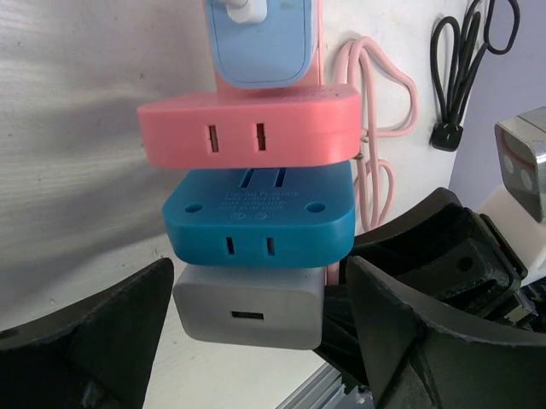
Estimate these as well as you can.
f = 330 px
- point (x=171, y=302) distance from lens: 194 millimetres
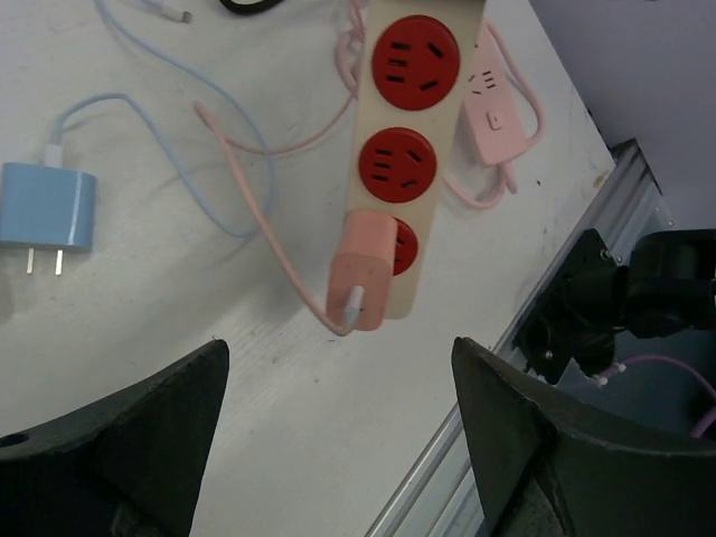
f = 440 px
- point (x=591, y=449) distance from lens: 61 millimetres
